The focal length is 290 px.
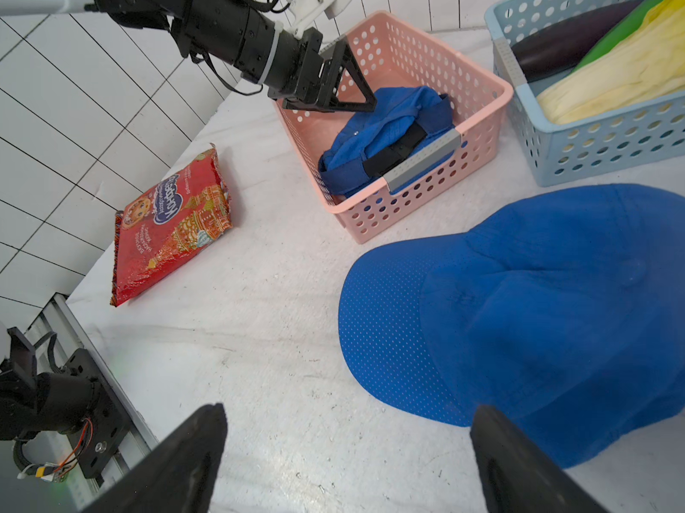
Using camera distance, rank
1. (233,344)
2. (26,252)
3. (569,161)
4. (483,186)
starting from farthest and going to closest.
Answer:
(26,252)
(233,344)
(483,186)
(569,161)

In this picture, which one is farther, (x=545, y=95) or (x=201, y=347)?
(x=201, y=347)

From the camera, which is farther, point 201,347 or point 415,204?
point 201,347

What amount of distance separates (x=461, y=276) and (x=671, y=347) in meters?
0.13

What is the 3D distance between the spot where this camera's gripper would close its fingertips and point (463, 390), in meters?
0.16

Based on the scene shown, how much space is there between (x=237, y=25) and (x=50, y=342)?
0.59 meters

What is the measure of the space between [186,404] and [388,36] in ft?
1.87

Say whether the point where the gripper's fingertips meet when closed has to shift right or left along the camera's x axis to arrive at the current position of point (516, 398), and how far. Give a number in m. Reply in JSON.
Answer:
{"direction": "right", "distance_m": 0.112}

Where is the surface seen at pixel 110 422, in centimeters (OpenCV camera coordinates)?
(-30.0, 20.1, 37.6)

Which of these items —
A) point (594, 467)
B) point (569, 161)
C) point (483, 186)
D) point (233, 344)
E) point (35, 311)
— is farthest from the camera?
point (35, 311)

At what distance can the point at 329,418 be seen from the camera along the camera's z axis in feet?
0.93

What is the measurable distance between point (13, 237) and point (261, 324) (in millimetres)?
513

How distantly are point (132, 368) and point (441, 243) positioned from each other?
0.45m

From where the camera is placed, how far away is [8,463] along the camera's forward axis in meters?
0.42

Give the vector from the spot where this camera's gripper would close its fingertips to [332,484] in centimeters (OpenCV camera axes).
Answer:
(-1.1, 13.9, 16.1)

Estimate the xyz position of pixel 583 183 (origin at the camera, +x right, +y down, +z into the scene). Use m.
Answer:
(0.242, -0.068, 0.284)

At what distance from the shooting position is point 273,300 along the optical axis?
14.77 inches

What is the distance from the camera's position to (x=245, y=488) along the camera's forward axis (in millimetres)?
283

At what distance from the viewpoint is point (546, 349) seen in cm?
16.9

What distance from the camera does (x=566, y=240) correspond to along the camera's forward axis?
20.3cm

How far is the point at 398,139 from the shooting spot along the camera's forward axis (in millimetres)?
332

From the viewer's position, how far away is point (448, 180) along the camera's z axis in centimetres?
32.1

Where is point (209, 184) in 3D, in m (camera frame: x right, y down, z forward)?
(-0.229, -0.115, 0.497)

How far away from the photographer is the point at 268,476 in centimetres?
28.0

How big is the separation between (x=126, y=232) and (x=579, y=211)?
63.6 cm

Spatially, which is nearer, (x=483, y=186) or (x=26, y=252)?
(x=483, y=186)

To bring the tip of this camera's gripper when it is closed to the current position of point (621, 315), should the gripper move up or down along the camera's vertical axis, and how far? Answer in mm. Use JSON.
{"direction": "up", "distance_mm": 21}
